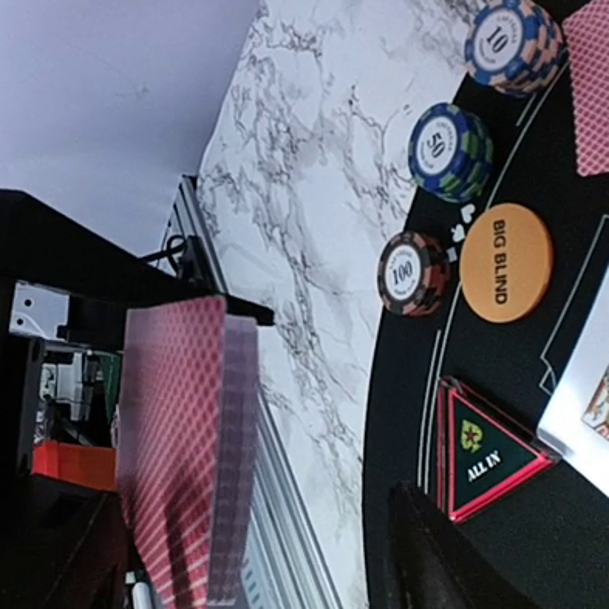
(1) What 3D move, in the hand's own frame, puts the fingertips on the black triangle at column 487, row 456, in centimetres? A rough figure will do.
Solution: right by 10 centimeters, down by 7 centimeters, forward by 7 centimeters
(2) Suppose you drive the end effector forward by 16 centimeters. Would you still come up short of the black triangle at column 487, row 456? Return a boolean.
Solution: false
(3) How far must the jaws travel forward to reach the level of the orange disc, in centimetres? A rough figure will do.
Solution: 11 centimeters
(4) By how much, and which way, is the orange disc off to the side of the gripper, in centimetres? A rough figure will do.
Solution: right by 10 centimeters
